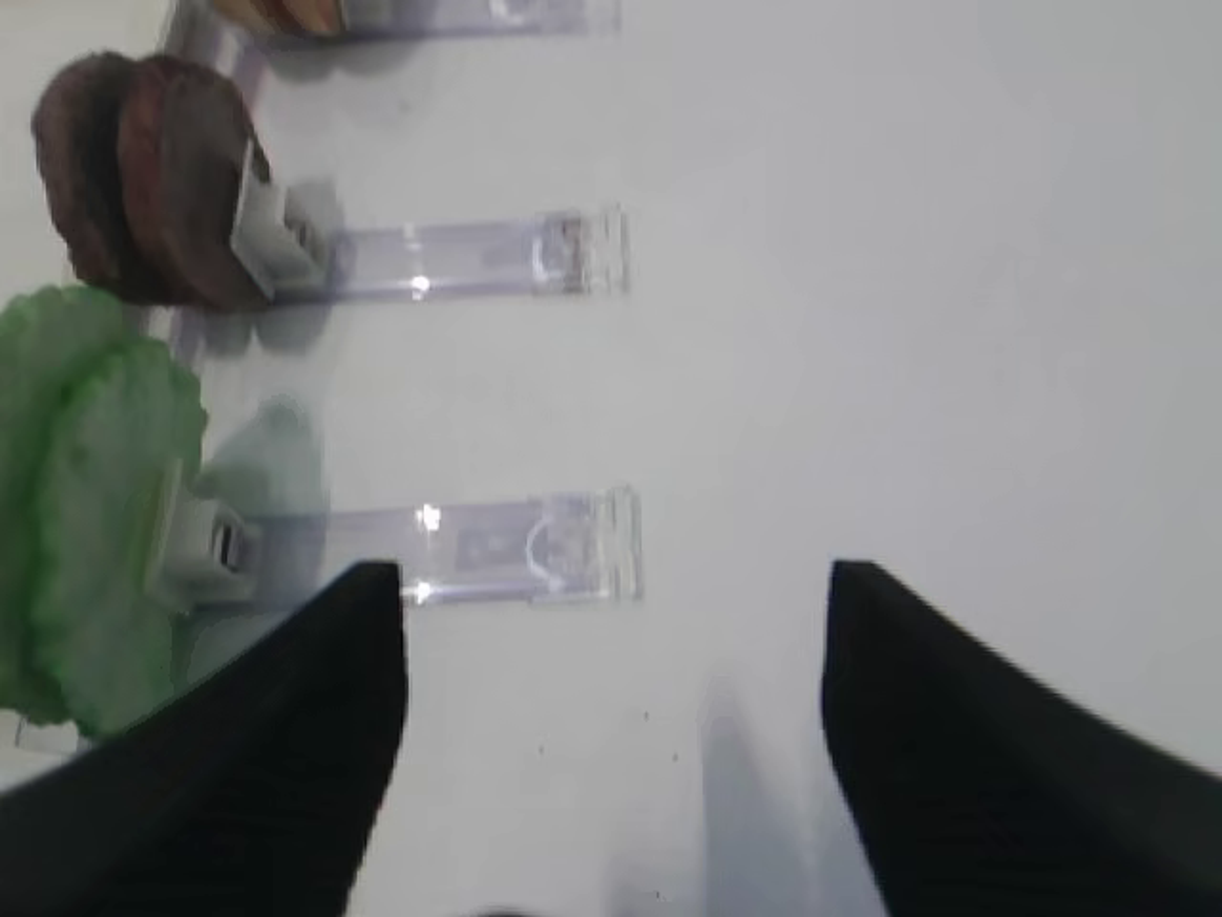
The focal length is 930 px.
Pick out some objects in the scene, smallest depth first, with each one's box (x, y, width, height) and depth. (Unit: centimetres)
brown toy meat patty: [32, 53, 138, 251], 29.3 cm
brown toy meat patty: [118, 55, 151, 256], 30.3 cm
clear plastic strip: [248, 487, 395, 124], 31.5 cm
clear plastic strip: [277, 206, 351, 98], 37.2 cm

